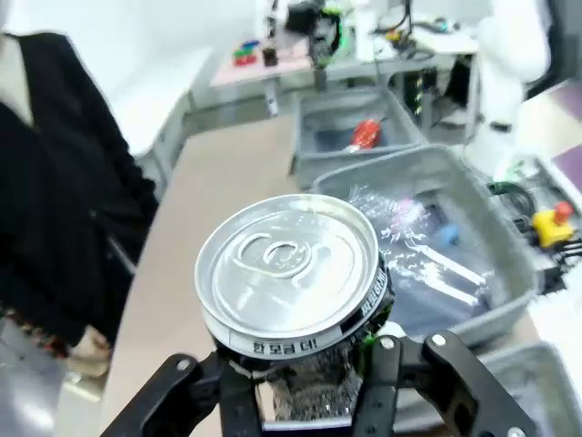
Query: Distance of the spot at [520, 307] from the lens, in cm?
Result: That's 27.4 cm.
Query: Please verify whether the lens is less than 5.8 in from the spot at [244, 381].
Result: Yes.
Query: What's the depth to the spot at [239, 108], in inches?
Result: Its depth is about 117.4 in.
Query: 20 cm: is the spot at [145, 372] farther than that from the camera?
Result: Yes.
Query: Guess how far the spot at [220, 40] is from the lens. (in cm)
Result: Roughly 292.1 cm from the viewpoint.
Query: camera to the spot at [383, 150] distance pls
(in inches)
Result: 20.9 in from the camera.
